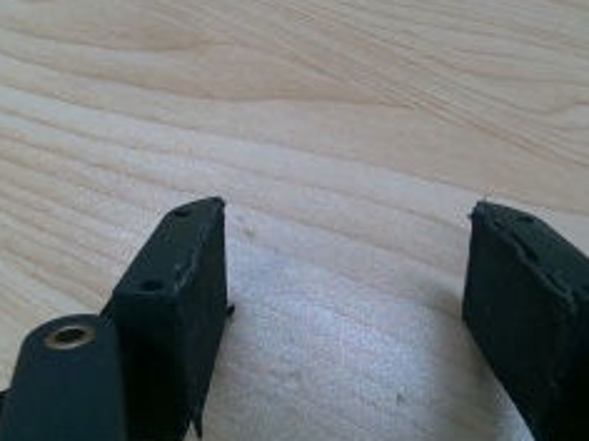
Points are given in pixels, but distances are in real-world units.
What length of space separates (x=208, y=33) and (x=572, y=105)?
0.10m

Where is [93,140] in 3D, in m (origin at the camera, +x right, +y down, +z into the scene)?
(-0.049, -0.020, 0.134)

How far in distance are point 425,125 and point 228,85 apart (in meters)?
0.05

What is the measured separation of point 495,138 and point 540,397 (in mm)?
77

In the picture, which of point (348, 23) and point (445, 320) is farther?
point (348, 23)

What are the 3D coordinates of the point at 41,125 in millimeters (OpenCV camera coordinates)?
(-64, -24, 137)

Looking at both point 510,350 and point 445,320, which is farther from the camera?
point 445,320

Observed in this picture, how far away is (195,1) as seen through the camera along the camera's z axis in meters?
0.17

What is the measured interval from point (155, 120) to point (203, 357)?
76 mm

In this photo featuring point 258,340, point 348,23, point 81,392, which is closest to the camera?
point 81,392

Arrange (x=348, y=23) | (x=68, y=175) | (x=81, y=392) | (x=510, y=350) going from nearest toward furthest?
1. (x=81, y=392)
2. (x=510, y=350)
3. (x=68, y=175)
4. (x=348, y=23)

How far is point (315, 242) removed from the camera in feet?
0.38

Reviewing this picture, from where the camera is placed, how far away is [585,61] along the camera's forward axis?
0.496 feet

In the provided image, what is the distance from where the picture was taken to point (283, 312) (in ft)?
0.35

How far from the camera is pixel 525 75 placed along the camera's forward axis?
0.484 feet

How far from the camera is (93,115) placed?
0.14 metres

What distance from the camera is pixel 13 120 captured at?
0.14m

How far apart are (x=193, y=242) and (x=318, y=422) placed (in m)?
0.04

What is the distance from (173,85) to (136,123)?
0.052 ft

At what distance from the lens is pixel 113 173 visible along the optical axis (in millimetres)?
128

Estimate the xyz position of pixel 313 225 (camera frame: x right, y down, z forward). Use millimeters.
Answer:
(4, 1, 119)

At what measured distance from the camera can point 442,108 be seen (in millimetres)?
140
